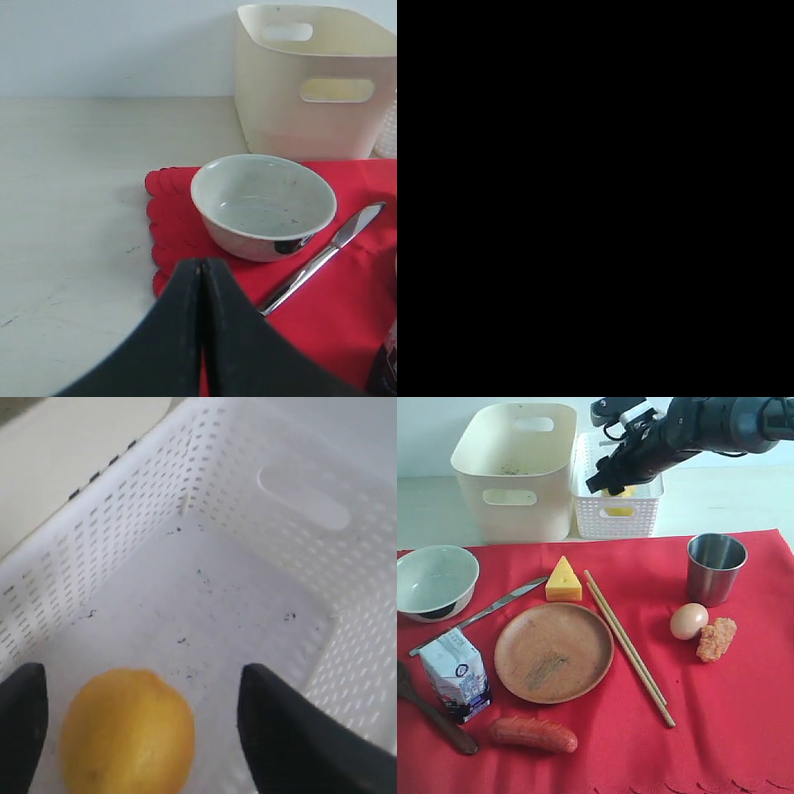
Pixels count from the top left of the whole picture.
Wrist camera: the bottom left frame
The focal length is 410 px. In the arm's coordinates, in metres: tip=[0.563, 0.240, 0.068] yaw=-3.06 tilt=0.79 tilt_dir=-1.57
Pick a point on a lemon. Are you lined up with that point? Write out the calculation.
Lemon: at (127, 736)
Where the gripper would land, going straight down: (132, 713)
Offset right in the image ≈ -0.002 m
Offset up in the image ≈ -0.009 m
Image right, in the arm's axes = (cos(yaw), sin(yaw)) = (cos(-3.06), sin(-3.06)) = (-0.997, -0.082)
Image up, in the arm's axes = (-sin(yaw), cos(yaw)) = (0.082, -0.997)
Move = offset right * image right + offset up * image up = -0.002 * (-0.997, -0.082) + (-0.009) * (0.082, -0.997) = (0.001, 0.009) m
New position = tip + move = (0.563, 0.240) + (0.001, 0.009) = (0.564, 0.249) m
Length of the move = sqrt(0.001^2 + 0.009^2) = 0.009 m
Lined up (within 0.02 m)? 0.009 < 0.02, so yes
